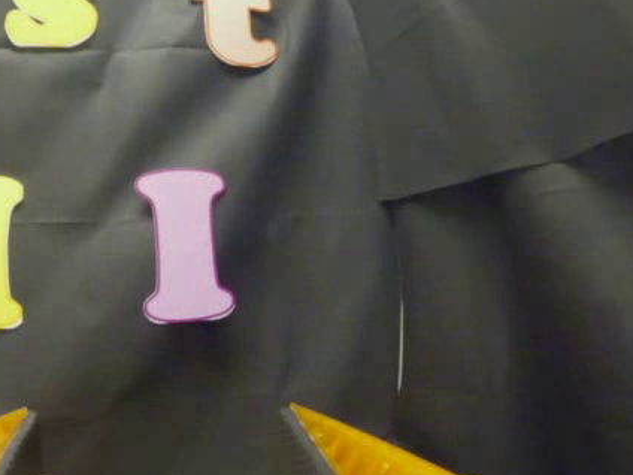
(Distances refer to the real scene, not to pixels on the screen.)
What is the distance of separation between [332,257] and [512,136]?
0.412 meters

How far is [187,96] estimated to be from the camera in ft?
2.809

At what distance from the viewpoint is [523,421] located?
656 millimetres

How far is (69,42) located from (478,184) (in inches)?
32.23

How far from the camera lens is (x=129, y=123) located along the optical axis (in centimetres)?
79.8

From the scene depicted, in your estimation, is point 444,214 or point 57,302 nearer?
point 57,302

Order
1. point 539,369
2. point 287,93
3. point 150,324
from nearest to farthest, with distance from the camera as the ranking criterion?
1. point 539,369
2. point 150,324
3. point 287,93

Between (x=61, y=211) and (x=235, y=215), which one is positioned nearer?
(x=61, y=211)

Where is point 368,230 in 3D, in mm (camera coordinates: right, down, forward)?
(102, -14, 935)

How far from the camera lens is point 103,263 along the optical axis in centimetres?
74.3

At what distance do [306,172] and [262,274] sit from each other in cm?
23.9

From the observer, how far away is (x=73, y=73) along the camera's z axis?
0.778m

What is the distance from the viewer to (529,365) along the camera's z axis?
0.671 m

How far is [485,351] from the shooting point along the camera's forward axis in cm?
74.0

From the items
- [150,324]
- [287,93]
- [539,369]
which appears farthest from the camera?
[287,93]

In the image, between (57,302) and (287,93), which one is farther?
(287,93)

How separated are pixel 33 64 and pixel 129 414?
765mm

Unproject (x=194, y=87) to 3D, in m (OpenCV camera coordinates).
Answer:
(-0.220, -0.330, 0.865)

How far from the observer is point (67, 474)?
658 millimetres

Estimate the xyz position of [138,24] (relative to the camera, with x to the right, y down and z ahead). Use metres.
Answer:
(-0.341, -0.512, 0.866)

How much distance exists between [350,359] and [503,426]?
33.2cm

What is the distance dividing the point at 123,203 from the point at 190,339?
0.296 meters

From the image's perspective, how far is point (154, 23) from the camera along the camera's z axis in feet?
2.873
